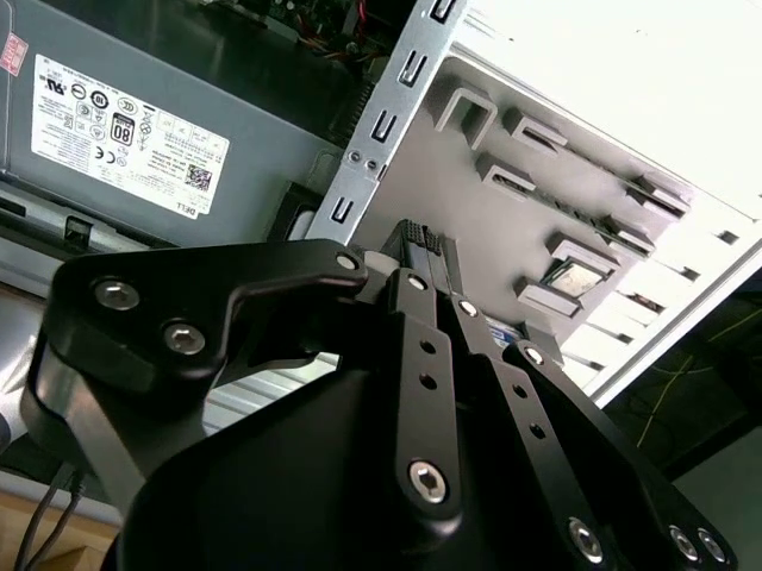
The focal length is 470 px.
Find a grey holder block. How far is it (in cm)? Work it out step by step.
Pixel: (538, 136)
Endpoints: (504, 117), (555, 144)
Size in the image = √((555 − 504)² + (144 − 117)²) = 58 px
Real size ≈ 4.0 cm
Distance = focal length × real size ÷ size in the image = 470 × 4.0 ÷ 58 = 32.4 cm
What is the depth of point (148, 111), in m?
0.188
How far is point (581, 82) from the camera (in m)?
0.320
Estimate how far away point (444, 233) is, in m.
0.380
